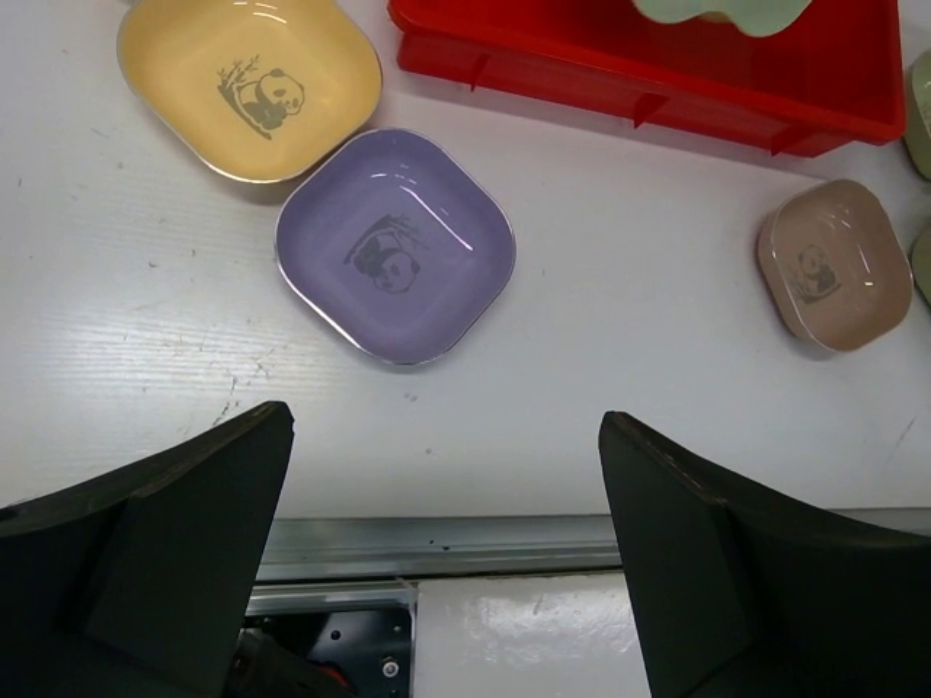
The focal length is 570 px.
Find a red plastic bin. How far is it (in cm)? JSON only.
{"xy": [812, 87], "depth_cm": 53.6}
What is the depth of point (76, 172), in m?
0.359
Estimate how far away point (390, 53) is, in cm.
42.9
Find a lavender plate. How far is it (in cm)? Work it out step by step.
Position in the image: (396, 246)
Opposite edges: (318, 170), (472, 323)
Span in the image = sqrt((472 - 318)**2 + (323 - 170)**2) = 217 px
True span ~ 14.4 cm
Distance = focal length * true span / span in the image = 570 * 14.4 / 217 = 37.8 cm
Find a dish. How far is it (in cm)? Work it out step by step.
Position in the image: (832, 258)
Opposite edges: (802, 193), (867, 342)
Span in the image = sqrt((867 - 802)**2 + (342 - 193)**2) = 163 px
True span ~ 14.6 cm
Distance = focal length * true span / span in the image = 570 * 14.6 / 163 = 51.1 cm
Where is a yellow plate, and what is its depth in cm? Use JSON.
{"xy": [264, 86], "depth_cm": 39.7}
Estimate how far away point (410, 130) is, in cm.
42.7
